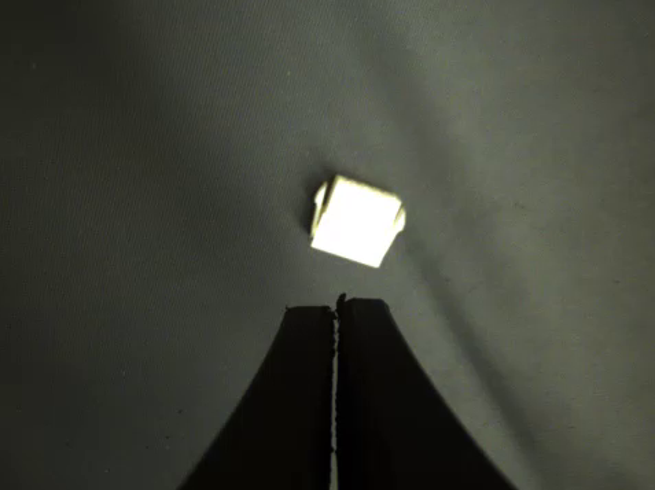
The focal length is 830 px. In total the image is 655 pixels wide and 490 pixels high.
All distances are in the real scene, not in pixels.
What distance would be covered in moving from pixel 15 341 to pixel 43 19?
0.096 metres

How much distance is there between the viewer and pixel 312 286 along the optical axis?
257 mm

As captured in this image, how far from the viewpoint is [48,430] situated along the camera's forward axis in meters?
0.268

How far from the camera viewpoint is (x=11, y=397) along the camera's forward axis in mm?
261

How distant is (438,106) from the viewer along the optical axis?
0.238 metres

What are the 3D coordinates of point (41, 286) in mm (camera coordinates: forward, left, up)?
(251, 85, -12)

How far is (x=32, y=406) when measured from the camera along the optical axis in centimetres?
26.4

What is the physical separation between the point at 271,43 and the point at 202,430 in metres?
0.126

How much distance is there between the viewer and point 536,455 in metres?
0.273

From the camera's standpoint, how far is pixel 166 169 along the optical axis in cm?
24.4

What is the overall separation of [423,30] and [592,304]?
0.101m

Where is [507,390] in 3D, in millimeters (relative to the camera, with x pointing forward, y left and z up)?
(267, -57, -46)

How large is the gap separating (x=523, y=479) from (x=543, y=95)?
0.125 metres

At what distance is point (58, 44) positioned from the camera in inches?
8.91

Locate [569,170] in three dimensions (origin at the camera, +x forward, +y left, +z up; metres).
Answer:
(0.247, -0.072, 0.022)

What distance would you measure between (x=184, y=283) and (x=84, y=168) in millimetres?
45

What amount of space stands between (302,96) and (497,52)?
56mm

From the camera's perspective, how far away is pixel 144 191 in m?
0.246
